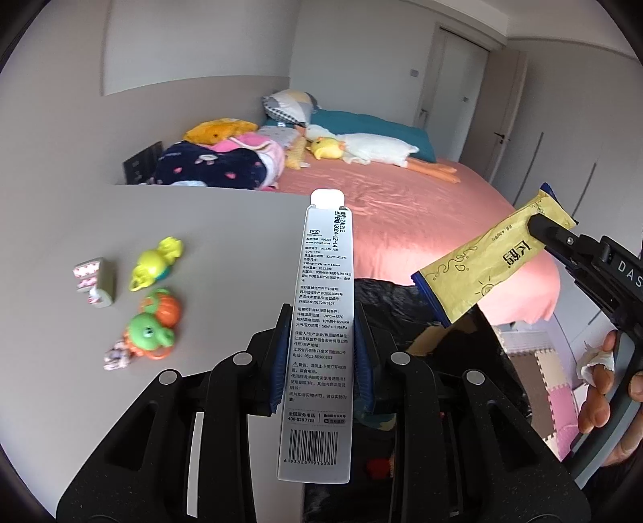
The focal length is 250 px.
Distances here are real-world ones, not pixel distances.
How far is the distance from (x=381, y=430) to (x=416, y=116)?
317.0 cm

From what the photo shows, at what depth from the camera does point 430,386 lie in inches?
2.46

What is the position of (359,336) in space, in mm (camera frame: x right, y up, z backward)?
(14, -32, -95)

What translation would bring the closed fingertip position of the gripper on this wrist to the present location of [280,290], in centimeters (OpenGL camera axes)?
(-4.8, -0.2, -13.8)

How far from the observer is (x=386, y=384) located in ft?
0.23

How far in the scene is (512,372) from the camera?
0.924ft

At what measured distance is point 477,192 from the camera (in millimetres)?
1460

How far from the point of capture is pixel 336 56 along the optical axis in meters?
2.10

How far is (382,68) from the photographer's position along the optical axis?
219.3cm

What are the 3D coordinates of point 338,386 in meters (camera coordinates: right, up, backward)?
(0.006, -0.051, -0.089)

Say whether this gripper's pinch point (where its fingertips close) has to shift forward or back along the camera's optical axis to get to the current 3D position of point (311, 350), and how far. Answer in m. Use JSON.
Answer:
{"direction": "back", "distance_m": 0.033}

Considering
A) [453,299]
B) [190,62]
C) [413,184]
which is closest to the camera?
[453,299]

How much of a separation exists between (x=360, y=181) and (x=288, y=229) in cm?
98.5

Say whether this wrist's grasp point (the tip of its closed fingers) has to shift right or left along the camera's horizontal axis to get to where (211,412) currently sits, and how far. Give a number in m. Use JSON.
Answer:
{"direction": "left", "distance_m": 0.030}

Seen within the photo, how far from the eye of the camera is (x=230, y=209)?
37.3 centimetres

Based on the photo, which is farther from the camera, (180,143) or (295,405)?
(180,143)

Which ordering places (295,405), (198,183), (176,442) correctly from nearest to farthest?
(176,442) → (295,405) → (198,183)

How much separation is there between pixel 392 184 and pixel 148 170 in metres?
1.15

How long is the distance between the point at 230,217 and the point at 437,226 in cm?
92.8

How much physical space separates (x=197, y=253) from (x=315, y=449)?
0.28m

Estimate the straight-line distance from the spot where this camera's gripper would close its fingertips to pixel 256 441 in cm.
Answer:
12.1

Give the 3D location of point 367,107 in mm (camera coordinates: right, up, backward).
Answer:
(511, 1753, -2515)

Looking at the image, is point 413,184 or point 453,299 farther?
point 413,184

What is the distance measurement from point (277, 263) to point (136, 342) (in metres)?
0.19

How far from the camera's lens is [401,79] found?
2265mm

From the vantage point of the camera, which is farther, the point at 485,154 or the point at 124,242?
the point at 485,154

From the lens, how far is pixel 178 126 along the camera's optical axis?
62.0cm
